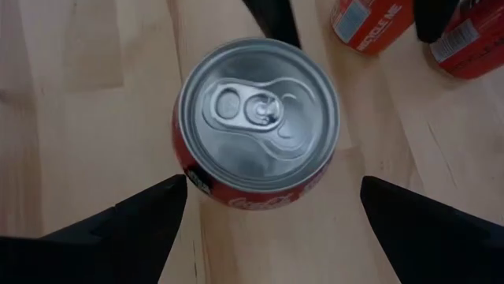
Query: If a gradient fades the image to black at its top edge, which of the placed can seen at (256, 122) or the red can seen at (370, 22) would be dimmed more?
Result: the red can
Query: With fake shallow focus locked on the nearest part of the scene, which of the placed can seen at (256, 122) or the red can seen at (370, 22) would look softer?
Result: the red can
Query: To centre the red can seen at (370, 22) in view, should the wrist camera pan left or right?
Result: right
Query: Going left to right through the image, is the red can seen at (370, 22) the first of the red can seen at (370, 22) and the placed can seen at (256, 122) you would count?
Result: no
